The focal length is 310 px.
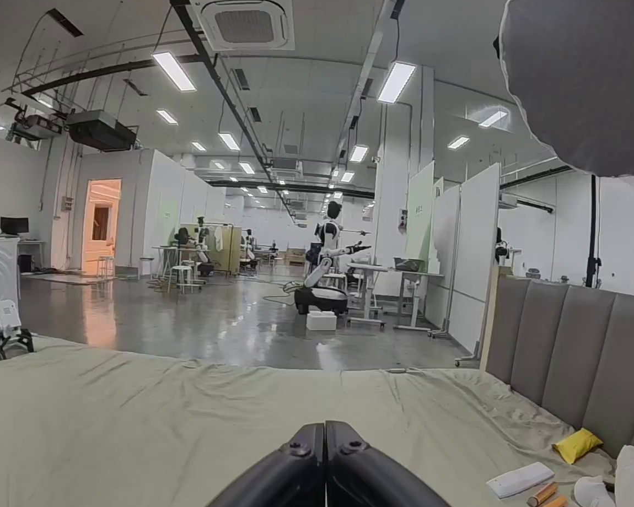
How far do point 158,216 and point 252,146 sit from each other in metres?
2.808

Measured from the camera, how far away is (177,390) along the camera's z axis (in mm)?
696

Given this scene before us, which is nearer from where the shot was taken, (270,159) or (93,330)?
(93,330)

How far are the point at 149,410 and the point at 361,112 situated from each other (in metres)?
7.176

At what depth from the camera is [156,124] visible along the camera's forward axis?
6.734 metres

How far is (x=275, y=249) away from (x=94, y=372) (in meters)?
6.315

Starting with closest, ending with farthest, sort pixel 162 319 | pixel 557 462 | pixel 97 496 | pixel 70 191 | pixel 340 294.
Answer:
pixel 97 496
pixel 557 462
pixel 162 319
pixel 340 294
pixel 70 191

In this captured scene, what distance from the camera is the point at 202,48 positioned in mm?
3687

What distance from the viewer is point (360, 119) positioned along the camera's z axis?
6778 millimetres

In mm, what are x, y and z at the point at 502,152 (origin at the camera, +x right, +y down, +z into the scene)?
(4926, -2846, 7270)

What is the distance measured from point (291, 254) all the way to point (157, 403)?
6.375 meters

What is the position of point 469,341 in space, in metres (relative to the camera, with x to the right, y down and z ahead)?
(1.428, 0.799, 2.622)

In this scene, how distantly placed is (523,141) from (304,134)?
5.701 metres

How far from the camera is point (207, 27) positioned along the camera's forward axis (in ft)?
9.187

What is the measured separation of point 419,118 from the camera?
590.9 cm

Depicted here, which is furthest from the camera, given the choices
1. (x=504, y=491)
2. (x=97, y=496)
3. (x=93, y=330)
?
(x=93, y=330)

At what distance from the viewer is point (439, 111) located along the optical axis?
20.273 ft

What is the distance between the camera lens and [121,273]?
20.348 feet

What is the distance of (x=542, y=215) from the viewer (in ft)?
23.356

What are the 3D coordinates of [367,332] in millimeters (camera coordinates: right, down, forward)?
(575, 891, 3458)

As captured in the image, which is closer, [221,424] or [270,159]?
[221,424]

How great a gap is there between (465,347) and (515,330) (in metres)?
2.117

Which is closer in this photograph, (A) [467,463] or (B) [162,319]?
(A) [467,463]
